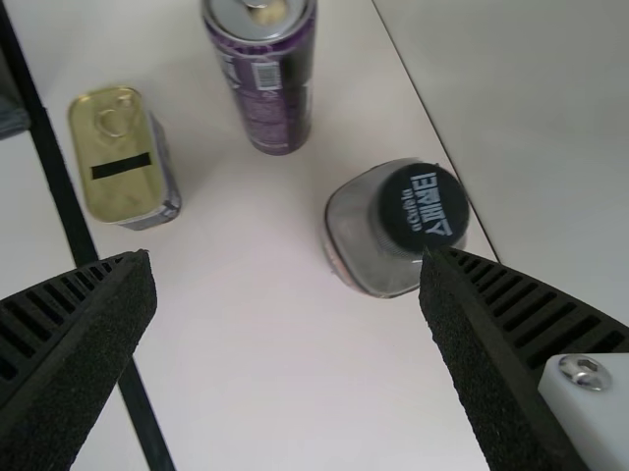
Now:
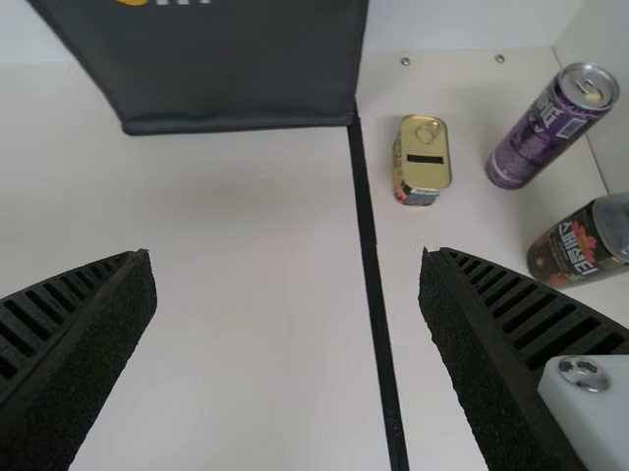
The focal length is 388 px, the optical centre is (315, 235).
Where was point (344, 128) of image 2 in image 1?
[25, 133]
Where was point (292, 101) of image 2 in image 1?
out of view
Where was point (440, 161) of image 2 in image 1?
[147, 161]
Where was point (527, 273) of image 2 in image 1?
[329, 272]
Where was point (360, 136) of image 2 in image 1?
[53, 139]
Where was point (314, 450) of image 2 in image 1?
out of view
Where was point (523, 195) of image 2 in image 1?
[309, 154]
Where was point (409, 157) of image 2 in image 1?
[96, 171]
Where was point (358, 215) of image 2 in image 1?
[76, 266]
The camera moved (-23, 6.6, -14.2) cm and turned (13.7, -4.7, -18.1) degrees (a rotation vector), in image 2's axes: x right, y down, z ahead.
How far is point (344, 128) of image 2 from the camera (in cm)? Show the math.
In image 1: (25, 133)
Lens distortion: small
Without the rotation = (25, 133) rotated by (-13.7, 4.7, 18.1) degrees = (112, 158)
Disparity in x = 112 - 344 = -232 px
Pixels from centre = 112 - 315 = -203 px
Depth = (focal length * move right - pixels from centre * move ahead) / disparity = (388 * (-23) - (-203) * (-14.2)) / (-232) = (-8924 - 2882.6) / (-232) = -11806.6 / (-232) = 50.9 cm
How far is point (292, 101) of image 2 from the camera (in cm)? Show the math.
In image 1: out of view, so can't triangulate
Depth by eye ~ 46.7 cm
